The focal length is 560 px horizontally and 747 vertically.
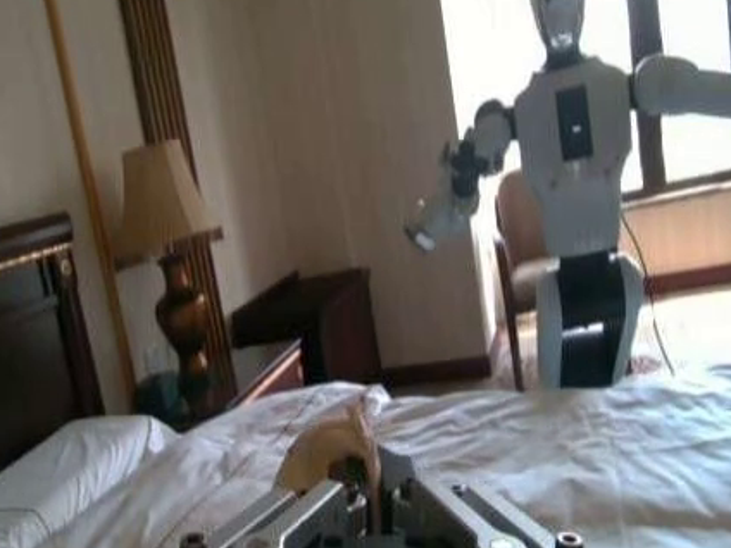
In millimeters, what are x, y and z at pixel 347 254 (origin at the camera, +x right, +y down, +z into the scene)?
(-115, -90, 3490)

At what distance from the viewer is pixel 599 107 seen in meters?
1.529

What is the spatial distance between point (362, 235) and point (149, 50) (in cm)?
147.4

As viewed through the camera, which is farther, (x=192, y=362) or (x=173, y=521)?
(x=192, y=362)

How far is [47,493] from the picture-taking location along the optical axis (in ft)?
4.419

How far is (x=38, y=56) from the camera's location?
1.966m

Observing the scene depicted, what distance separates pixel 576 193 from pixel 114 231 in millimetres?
1711

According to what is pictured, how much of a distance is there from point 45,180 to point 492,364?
243.5cm

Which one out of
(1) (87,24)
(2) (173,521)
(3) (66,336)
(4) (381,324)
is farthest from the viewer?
(4) (381,324)

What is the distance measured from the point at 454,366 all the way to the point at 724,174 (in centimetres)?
209.7

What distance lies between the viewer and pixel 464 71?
348.0 centimetres

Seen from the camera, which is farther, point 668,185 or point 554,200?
point 668,185

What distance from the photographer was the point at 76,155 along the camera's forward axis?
2078 millimetres

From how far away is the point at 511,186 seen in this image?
3552 millimetres

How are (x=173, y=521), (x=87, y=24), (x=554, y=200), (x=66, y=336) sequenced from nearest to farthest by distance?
1. (x=173, y=521)
2. (x=554, y=200)
3. (x=66, y=336)
4. (x=87, y=24)

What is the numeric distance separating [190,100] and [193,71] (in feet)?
0.424

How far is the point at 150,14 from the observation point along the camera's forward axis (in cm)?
254.9

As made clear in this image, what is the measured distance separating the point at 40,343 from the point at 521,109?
5.345ft

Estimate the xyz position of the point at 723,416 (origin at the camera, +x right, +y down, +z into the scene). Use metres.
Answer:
(0.687, 0.206, 1.112)

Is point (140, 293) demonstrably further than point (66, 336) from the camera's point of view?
Yes

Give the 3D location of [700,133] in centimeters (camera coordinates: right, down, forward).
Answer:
(221.2, -69.5, 384.1)

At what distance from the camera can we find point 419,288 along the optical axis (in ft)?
11.117

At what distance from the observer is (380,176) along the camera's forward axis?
11.147 ft
